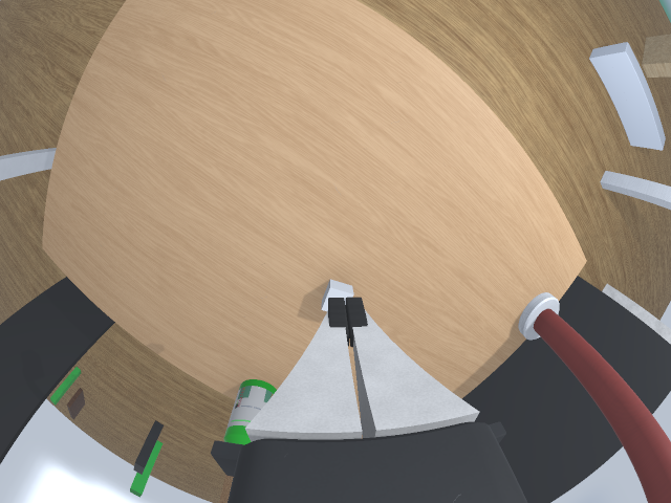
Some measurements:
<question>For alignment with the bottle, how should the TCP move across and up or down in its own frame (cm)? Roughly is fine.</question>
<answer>left 13 centimeters / down 24 centimeters</answer>
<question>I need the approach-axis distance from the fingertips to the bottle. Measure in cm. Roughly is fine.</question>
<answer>9 centimeters</answer>
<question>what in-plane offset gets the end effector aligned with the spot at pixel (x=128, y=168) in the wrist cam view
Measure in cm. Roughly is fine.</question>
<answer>left 28 centimeters / up 10 centimeters</answer>
